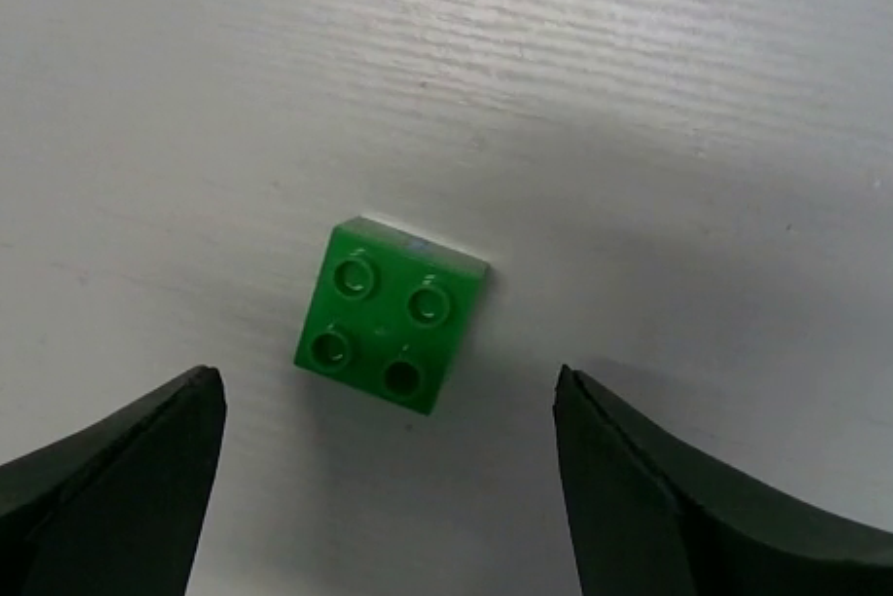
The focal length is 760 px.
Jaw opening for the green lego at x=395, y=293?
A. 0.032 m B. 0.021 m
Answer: A
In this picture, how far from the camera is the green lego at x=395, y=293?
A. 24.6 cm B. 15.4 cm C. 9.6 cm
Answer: B
